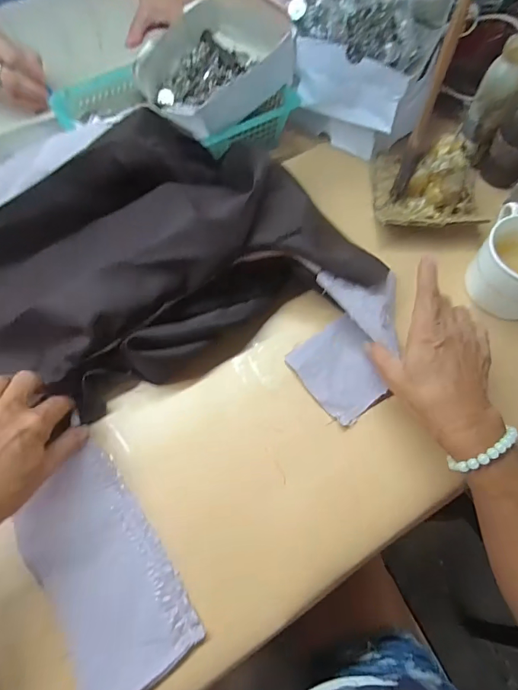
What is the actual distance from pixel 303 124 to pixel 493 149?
0.231 metres

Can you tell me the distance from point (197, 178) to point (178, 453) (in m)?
0.257

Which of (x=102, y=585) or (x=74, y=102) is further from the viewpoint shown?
(x=74, y=102)

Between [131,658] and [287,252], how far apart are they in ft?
1.144

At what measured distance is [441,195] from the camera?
16.26 inches

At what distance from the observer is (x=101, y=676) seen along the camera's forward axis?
266 mm

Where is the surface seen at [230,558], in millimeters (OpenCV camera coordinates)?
(-27, 198, 347)

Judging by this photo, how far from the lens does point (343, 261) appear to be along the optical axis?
371mm

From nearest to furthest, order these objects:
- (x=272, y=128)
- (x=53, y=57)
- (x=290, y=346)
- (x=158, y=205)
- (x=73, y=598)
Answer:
(x=73, y=598) < (x=158, y=205) < (x=290, y=346) < (x=272, y=128) < (x=53, y=57)

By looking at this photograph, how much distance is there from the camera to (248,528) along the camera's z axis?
1.175ft

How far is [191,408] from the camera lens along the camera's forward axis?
37.8 cm

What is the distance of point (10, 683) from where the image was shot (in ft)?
0.904

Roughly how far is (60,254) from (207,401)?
0.194 metres

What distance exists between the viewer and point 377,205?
0.462 m

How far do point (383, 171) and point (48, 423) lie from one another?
1.473ft

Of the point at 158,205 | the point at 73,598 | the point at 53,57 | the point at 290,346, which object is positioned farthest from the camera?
the point at 53,57

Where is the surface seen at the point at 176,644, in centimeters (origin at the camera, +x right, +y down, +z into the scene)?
(-6.1, 22.4, 27.8)

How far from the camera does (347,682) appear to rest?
328 mm

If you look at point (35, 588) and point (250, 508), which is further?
point (250, 508)

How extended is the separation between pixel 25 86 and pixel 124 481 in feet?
1.606

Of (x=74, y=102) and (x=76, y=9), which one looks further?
(x=76, y=9)

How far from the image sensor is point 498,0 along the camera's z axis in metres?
0.494

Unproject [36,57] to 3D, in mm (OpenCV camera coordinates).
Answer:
(-276, -355, 521)
